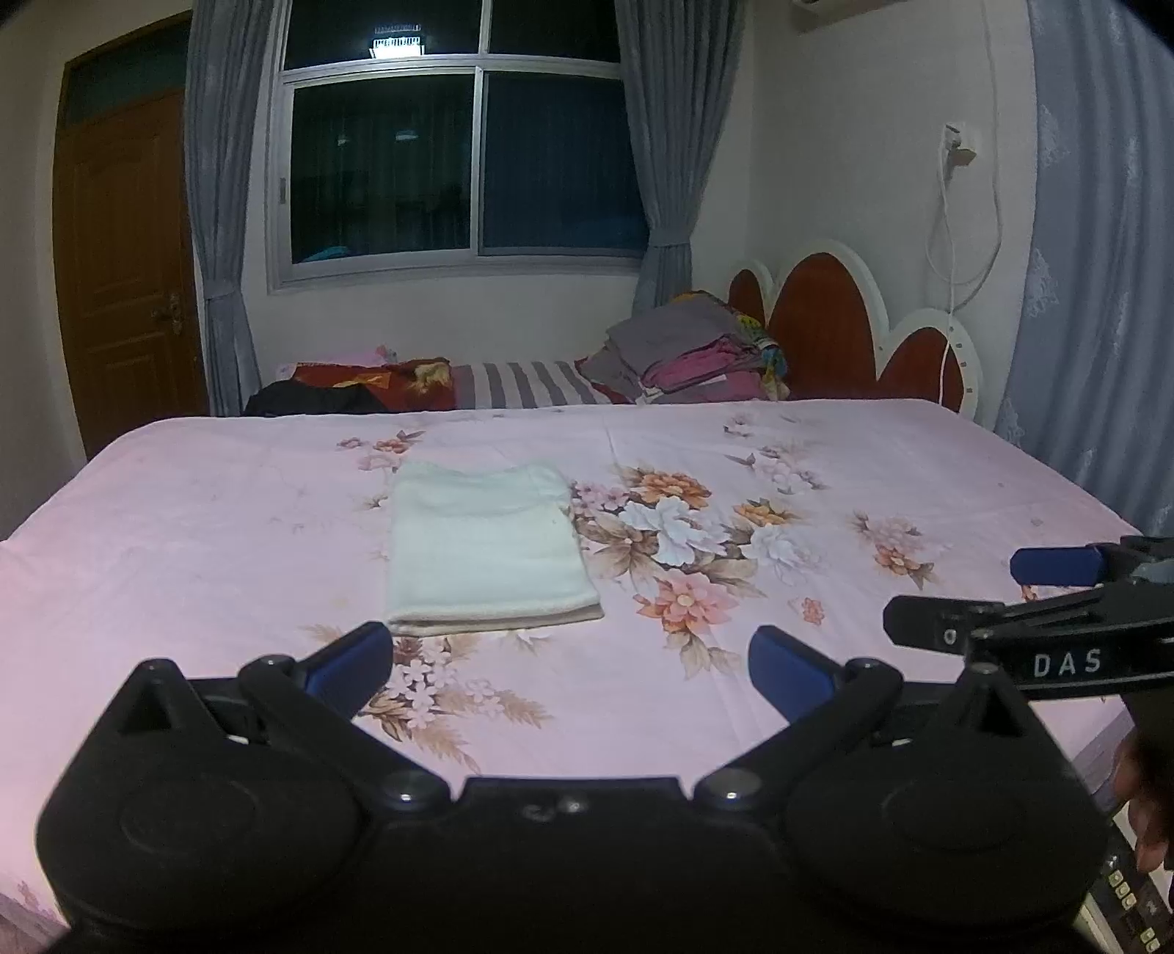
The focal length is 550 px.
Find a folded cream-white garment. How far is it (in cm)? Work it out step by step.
Pixel: (489, 547)
Edge pixels: (388, 549), (580, 549)
Span in pixels = 580 - 388 = 192 px
Physical span: about 17.6 cm
Distance = focal length * physical span / span in pixels = 550 * 17.6 / 192 = 50.4 cm
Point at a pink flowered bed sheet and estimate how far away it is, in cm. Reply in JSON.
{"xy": [221, 544], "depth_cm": 50.1}
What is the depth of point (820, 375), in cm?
167.9
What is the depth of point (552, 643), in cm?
42.4
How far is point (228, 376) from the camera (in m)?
1.825
